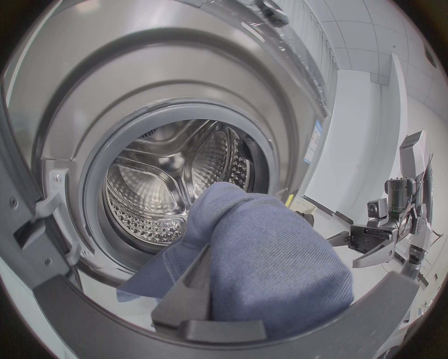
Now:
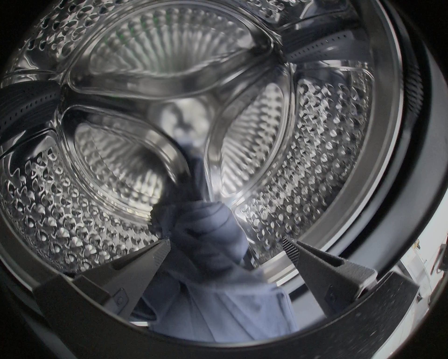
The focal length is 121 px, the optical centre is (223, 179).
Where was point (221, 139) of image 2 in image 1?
[190, 167]
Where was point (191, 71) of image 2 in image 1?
[172, 138]
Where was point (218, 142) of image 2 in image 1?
[188, 169]
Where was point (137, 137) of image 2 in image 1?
[148, 169]
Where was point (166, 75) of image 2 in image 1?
[161, 141]
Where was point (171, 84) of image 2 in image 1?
[164, 145]
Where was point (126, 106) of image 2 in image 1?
[142, 155]
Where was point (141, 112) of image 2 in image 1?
[150, 158]
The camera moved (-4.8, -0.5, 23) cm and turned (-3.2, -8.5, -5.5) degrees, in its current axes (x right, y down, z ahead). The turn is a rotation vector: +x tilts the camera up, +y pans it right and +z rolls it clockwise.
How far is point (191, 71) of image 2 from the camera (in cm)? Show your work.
Same point in image 1: (172, 138)
Lens distortion: too large to triangulate
Estimated depth: about 13.6 cm
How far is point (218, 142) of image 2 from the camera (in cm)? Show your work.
Same point in image 1: (188, 169)
Lens distortion: small
With the camera's turn undone = (188, 169) rotated by (3.2, 8.5, 5.5) degrees = (208, 160)
Shift in y = 160 - 142 = 18 px
Pixels from centre = 160 - 179 = -19 px
Depth = (focal length * move down - pixels from centre * move ahead) / shift = (121 * (-0.5) - (-19) * 23) / 18 = (-60.5 - (-437)) / 18 = 376.5 / 18 = 20.9 cm
